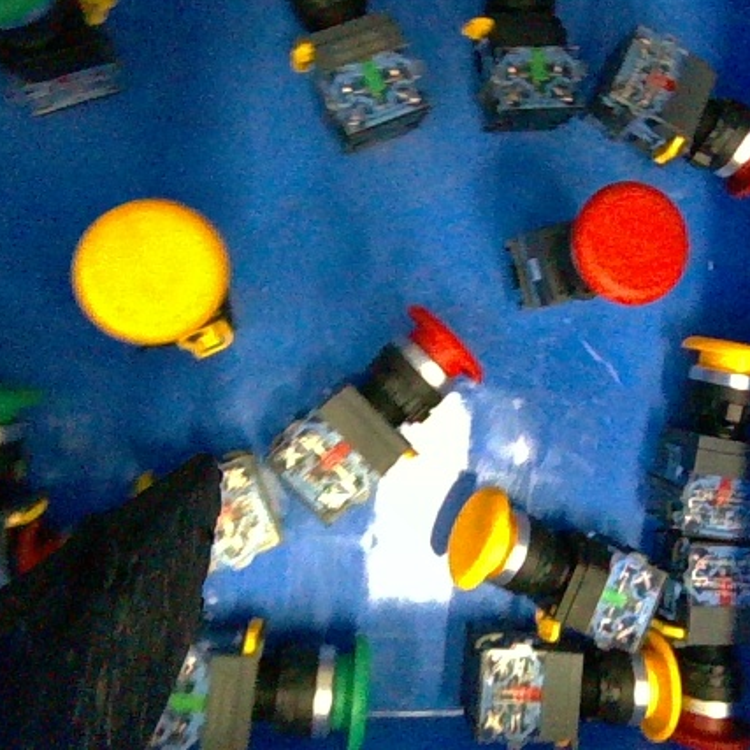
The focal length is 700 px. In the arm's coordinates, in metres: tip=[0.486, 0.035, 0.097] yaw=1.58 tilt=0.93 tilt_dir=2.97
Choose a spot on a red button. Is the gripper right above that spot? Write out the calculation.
Red button: at (627, 232)
Going straight down, the gripper lands at: (354, 567)
Gap right in the image ~ 0.067 m
Gap up in the image ~ 0.094 m
Image right, in the arm's axes = (cos(yaw), sin(yaw)) = (cos(1.58), sin(1.58)) = (-0.009, 1.000)
Image up, in the arm's axes = (-sin(yaw), cos(yaw)) = (-1.000, -0.009)
Move = gap right * image right + gap up * image up = 0.067 * (-0.009, 1.000) + 0.094 * (-1.000, -0.009) = (-0.095, 0.066) m
Goal = tip + move = (0.486, 0.035) + (-0.095, 0.066) = (0.391, 0.101) m
Length of the move = sqrt((-0.095)**2 + 0.066**2) = 0.116 m
Lined up (within 0.02 m)? 0.116 >= 0.02, so no
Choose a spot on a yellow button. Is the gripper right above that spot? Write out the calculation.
Yellow button: at (151, 259)
Going straight down, the gripper lands at: (354, 567)
Gap right in the image ~ -0.069 m
Gap up in the image ~ 0.070 m
Image right, in the arm's axes = (cos(yaw), sin(yaw)) = (cos(1.58), sin(1.58)) = (-0.009, 1.000)
Image up, in the arm's axes = (-sin(yaw), cos(yaw)) = (-1.000, -0.009)
Move = gap right * image right + gap up * image up = -0.069 * (-0.009, 1.000) + 0.070 * (-1.000, -0.009) = (-0.069, -0.070) m
Goal = tip + move = (0.486, 0.035) + (-0.069, -0.070) = (0.417, -0.035) m
Length of the move = sqrt((-0.069)**2 + (-0.070)**2) = 0.098 m
Lined up (within 0.02 m)? 0.098 >= 0.02, so no
